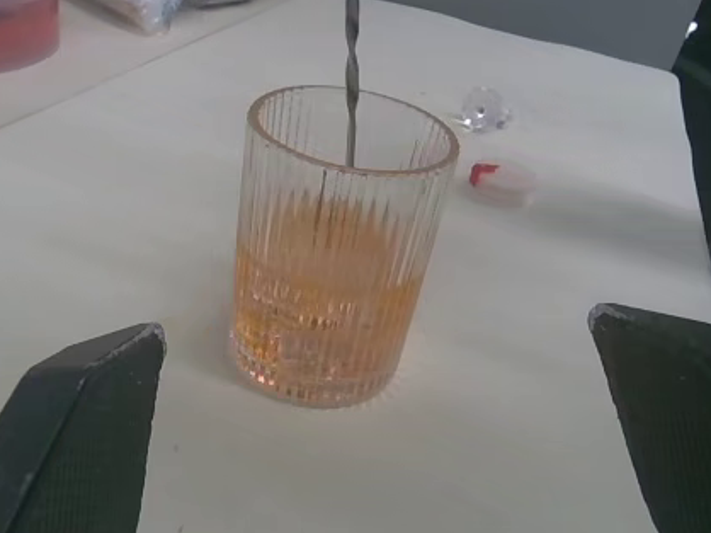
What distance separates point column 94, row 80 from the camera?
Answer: 46.0 cm
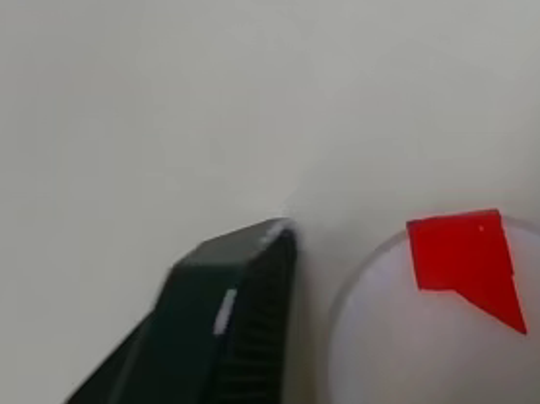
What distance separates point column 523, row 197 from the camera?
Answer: 10.0 cm
